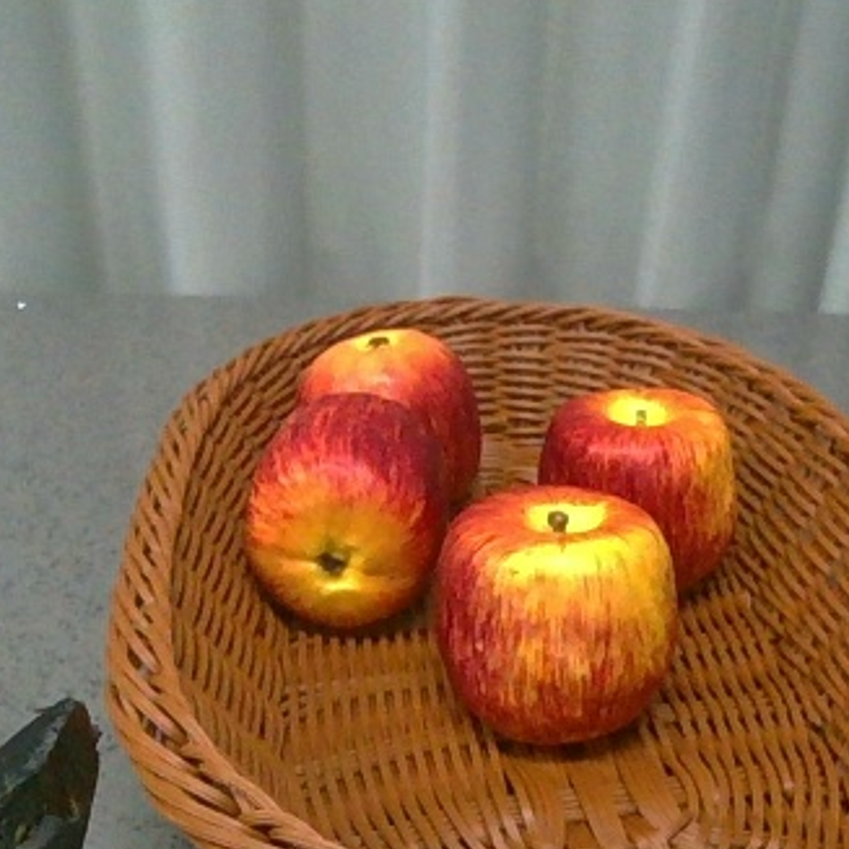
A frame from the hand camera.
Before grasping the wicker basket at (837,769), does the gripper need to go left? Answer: no
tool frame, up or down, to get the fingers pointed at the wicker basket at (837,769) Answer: down
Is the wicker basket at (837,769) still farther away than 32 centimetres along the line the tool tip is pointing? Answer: no
